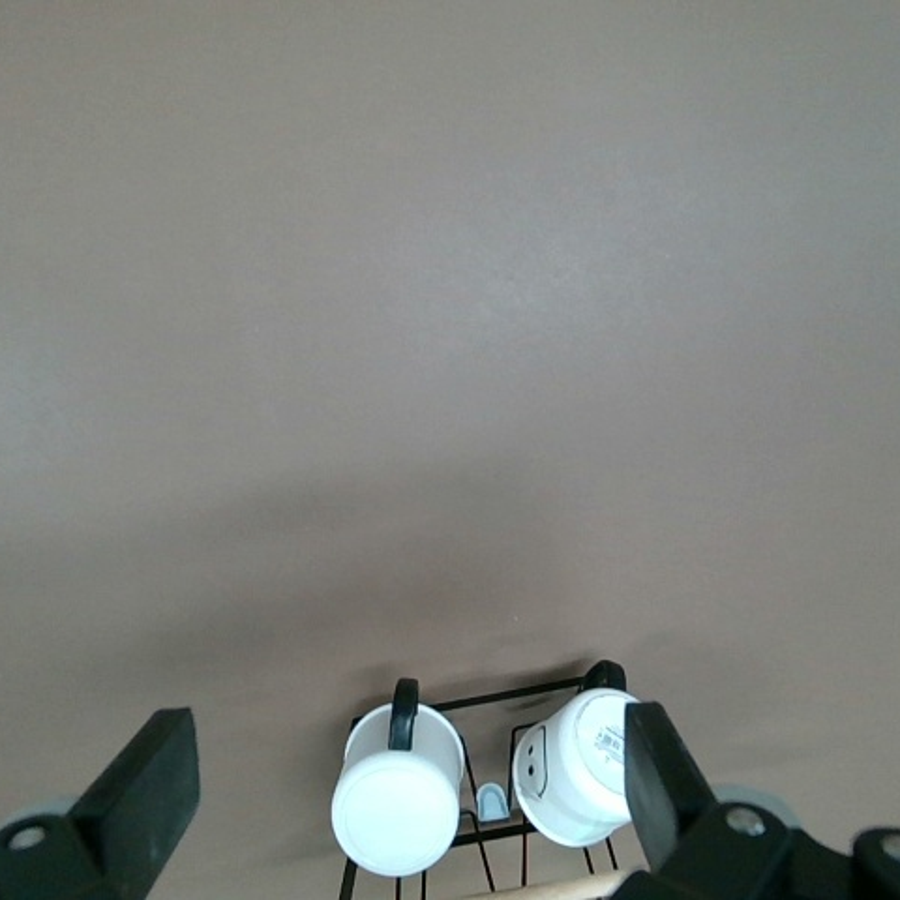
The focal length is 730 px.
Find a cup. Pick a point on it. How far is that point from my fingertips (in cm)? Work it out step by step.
Where the fingertips would meet: pixel (412, 717), depth ≈ 16.4 cm
Cup: pixel (394, 805), depth ≈ 47.2 cm
Forward = object depth - fingertip depth = 47.2 - 16.4 = 30.8 cm
Right of the fingertips ≈ -3.2 cm
Down from the fingertips ≈ 17.1 cm
Straight-line distance = √(forward² + right² + down²) = √(30.8² + (-3.2)² + 17.1²) = 35.4 cm
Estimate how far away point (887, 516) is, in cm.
62.1
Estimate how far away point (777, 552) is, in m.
0.623
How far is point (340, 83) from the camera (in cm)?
56.4
